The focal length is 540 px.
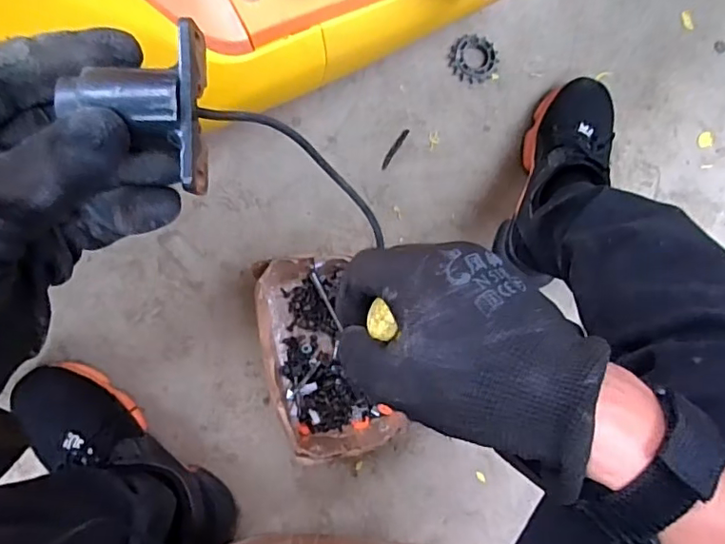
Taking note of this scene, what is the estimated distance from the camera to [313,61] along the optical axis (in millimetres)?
434

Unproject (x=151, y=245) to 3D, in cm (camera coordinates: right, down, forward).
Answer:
(-25.4, -3.2, 65.5)

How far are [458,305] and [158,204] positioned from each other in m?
0.126

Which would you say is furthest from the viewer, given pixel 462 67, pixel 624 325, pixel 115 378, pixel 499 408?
pixel 462 67

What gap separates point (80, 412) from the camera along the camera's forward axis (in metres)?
0.567

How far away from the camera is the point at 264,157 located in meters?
0.674

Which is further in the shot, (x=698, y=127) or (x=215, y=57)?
(x=698, y=127)

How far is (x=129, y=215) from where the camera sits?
21.5cm

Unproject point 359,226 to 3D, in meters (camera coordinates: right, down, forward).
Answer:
(-0.004, -0.057, 0.680)

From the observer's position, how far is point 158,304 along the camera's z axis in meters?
0.649

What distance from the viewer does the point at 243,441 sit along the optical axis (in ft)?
2.103

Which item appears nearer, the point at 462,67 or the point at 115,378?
the point at 115,378

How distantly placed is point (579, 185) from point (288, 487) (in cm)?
46.7

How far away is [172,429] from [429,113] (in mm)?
503

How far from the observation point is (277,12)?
1.304ft

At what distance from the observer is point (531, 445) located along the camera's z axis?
0.201m

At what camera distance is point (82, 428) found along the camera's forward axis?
21.90 inches

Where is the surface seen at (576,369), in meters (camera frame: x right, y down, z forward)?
(0.078, 0.036, 0.199)

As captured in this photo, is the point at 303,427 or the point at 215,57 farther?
the point at 303,427

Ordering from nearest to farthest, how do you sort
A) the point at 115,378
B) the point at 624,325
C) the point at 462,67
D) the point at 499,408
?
the point at 499,408
the point at 624,325
the point at 115,378
the point at 462,67

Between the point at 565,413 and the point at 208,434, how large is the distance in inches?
20.87

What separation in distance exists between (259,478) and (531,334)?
1.680 feet

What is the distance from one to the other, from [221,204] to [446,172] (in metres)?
0.289
